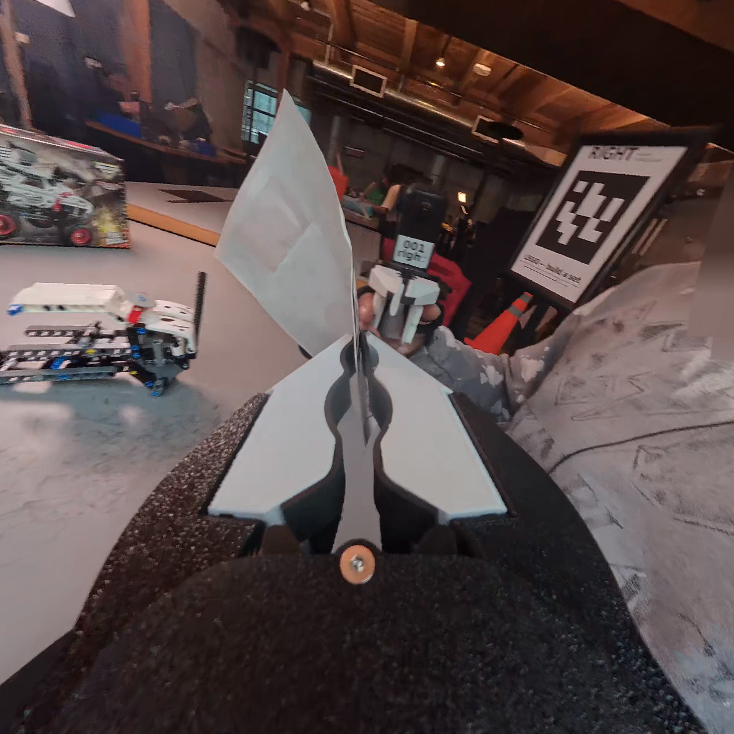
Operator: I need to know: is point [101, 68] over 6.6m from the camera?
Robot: Nope
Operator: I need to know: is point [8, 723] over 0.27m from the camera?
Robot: Nope
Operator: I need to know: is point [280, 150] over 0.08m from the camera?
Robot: Yep
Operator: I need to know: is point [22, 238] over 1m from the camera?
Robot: Nope
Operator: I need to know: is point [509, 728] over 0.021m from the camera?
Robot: Yep
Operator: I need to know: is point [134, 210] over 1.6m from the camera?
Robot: Nope
